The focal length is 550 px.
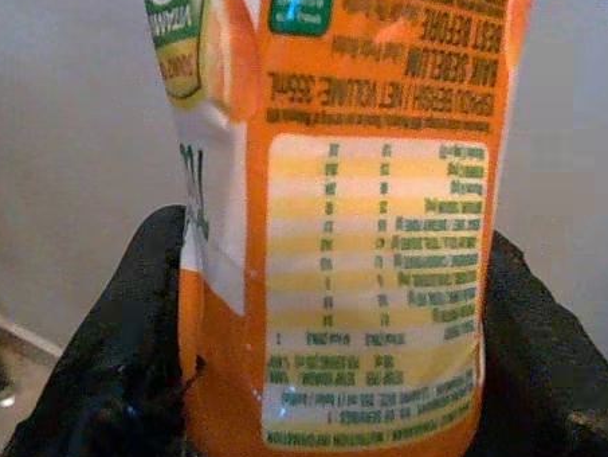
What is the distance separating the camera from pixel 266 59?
0.183 ft

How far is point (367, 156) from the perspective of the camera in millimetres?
57

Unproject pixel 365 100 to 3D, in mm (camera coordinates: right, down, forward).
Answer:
(6, -13, 56)

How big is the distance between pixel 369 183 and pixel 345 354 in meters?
0.018

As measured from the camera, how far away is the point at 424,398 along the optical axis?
0.204ft

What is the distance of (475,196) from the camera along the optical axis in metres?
0.062

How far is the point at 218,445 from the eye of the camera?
0.207 feet

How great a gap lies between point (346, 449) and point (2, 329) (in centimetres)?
88.9

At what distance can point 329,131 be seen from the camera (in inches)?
2.22

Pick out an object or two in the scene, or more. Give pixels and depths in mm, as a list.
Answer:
- label (373,207): 58 mm

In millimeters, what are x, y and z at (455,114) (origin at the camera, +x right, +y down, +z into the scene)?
(16, -12, 60)

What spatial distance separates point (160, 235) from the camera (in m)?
0.078

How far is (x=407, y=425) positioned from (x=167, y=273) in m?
0.034

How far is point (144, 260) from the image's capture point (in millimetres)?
74
